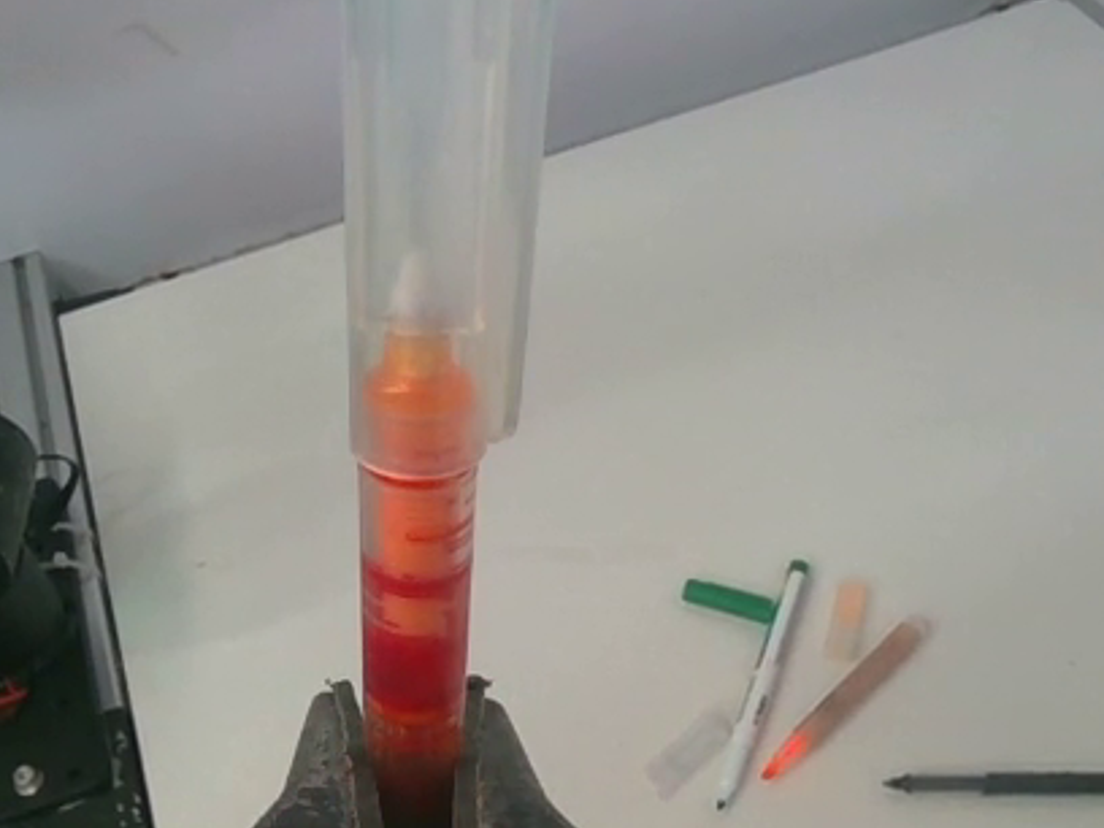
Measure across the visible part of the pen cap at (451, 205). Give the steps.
True size ≈ 1.4 cm
Endpoints: (347, 205), (537, 205)
Size in pixels = 537 − 347 = 190 px
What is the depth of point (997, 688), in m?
0.512
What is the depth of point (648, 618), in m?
0.557
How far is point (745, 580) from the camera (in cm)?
56.1
